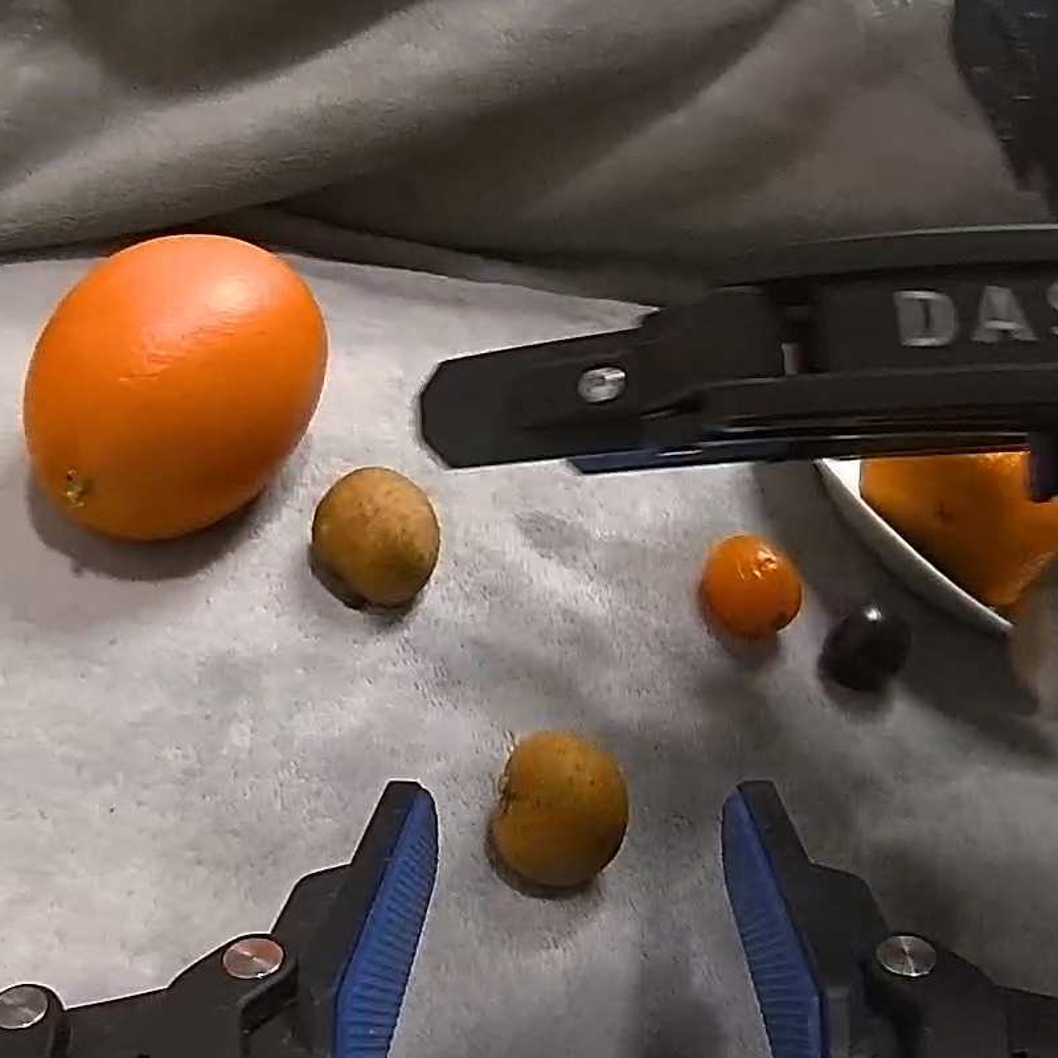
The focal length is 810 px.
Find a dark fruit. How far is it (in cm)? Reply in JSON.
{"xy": [872, 642], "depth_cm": 20.5}
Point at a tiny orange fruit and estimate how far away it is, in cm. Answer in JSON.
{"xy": [746, 582], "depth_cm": 20.4}
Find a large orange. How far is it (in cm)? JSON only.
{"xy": [173, 380], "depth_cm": 13.6}
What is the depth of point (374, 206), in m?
0.270
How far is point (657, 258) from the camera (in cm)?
32.2
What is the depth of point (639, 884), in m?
0.151
